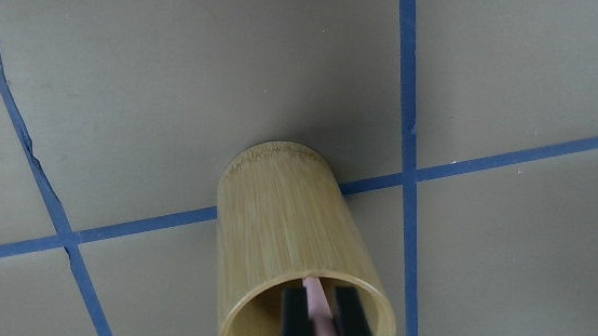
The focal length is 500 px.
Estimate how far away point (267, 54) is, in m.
0.299
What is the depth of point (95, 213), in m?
0.332
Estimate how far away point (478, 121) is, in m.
0.336
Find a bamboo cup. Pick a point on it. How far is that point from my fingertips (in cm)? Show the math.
Where the fingertips would meet: pixel (319, 321), depth ≈ 16.0 cm
Bamboo cup: pixel (287, 229), depth ≈ 22.5 cm
Ahead = object depth − fingertip depth = 22.5 − 16.0 = 6.5 cm
Right of the fingertips ≈ -1.0 cm
Down from the fingertips ≈ -1.7 cm
Distance = √(ahead² + right² + down²) = √(6.5² + (-1.0)² + (-1.7)²) = 6.8 cm
